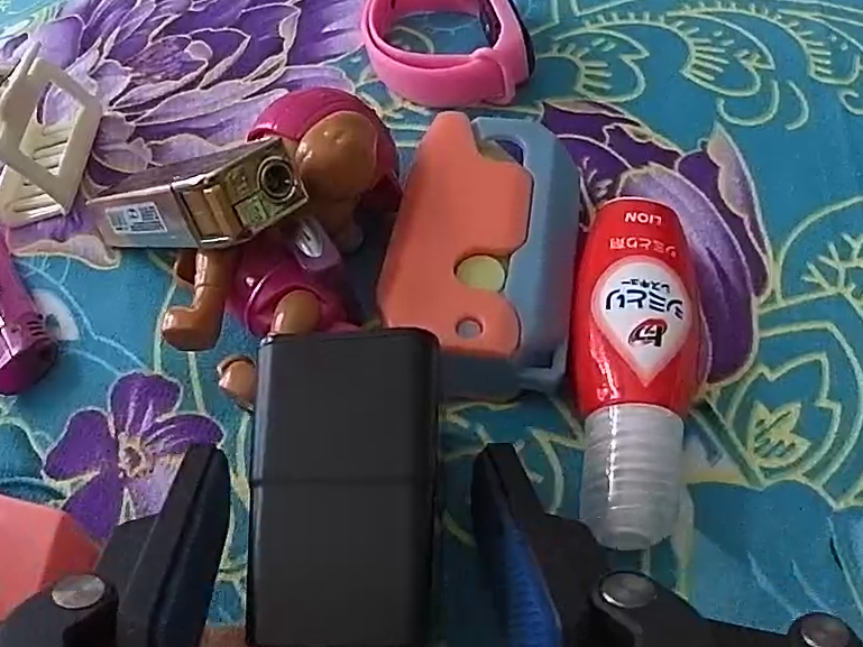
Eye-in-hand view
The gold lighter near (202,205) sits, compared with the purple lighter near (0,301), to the right in the photo.
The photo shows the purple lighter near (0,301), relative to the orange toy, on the left.
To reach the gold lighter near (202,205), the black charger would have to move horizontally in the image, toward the left.
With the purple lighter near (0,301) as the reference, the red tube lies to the right in the picture.
